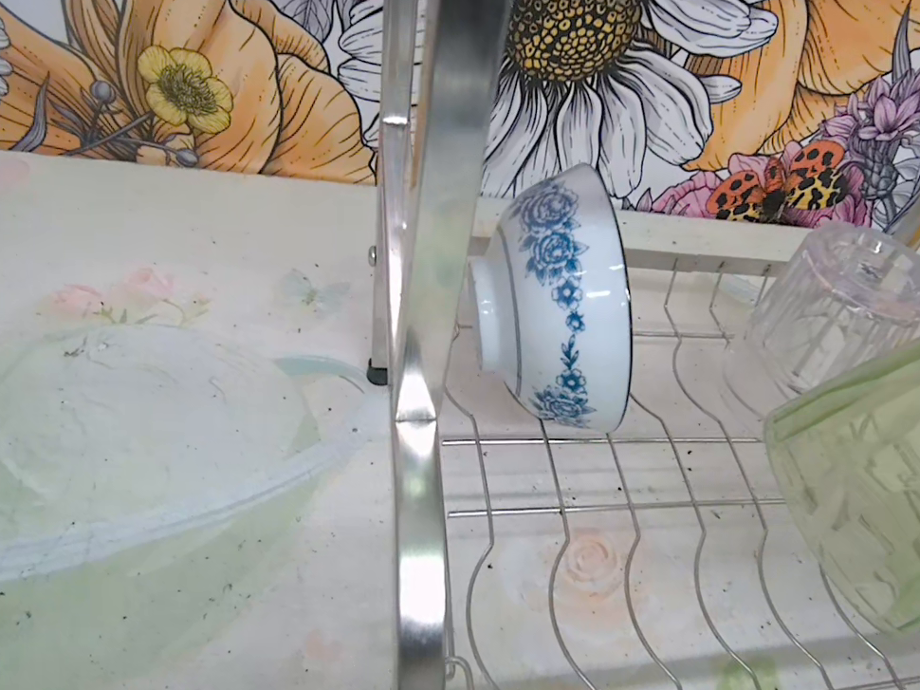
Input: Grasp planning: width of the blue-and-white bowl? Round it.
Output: 7 cm
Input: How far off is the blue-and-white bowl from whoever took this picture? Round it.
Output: 25 cm
